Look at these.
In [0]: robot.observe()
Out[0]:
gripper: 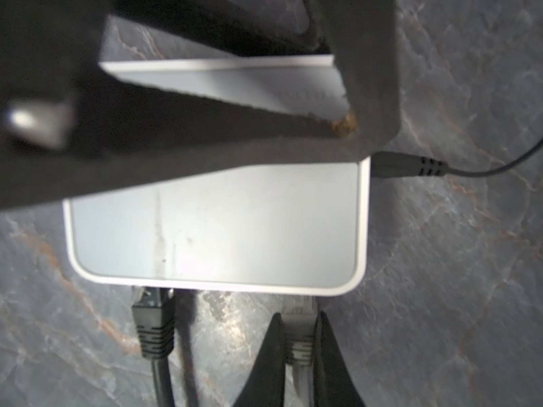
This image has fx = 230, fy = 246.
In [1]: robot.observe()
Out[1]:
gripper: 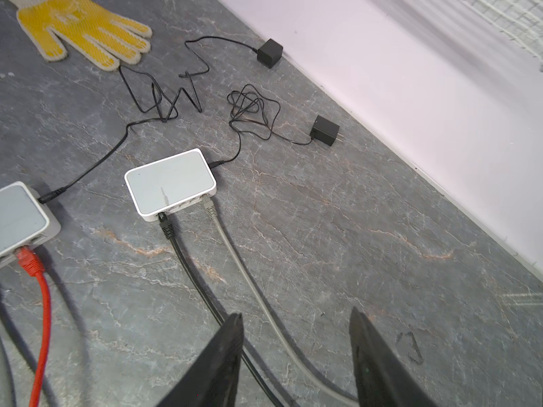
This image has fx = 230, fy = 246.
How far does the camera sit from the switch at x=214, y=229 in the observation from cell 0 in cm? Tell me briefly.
Roughly 7.9 centimeters.
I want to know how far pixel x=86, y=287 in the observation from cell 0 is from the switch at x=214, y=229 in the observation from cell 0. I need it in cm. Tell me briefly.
Close to 8.4 centimeters.
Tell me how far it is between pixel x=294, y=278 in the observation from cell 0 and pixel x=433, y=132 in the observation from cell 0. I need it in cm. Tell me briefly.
Somewhere around 7.3 centimeters.
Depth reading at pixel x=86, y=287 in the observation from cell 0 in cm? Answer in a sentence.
The depth is 11.9 centimeters.
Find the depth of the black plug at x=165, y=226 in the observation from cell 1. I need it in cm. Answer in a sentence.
Its depth is about 32.3 centimeters.
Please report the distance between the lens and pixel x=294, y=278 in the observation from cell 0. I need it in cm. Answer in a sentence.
It's 7.5 centimeters away.
